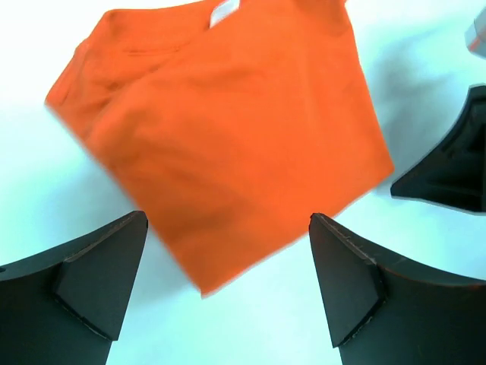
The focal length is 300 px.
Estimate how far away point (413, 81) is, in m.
0.312
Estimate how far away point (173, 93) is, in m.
0.223
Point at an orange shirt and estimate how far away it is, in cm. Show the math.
Pixel: (228, 137)
Opposite edges: (118, 179), (352, 29)
Size in pixels = sqrt((352 - 118)**2 + (179 - 29)**2) = 278 px
Physical size ~ 24.2 cm
Depth = focal length * physical size / size in pixels = 300 * 24.2 / 278 = 26.1 cm
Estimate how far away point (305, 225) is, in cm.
29.2
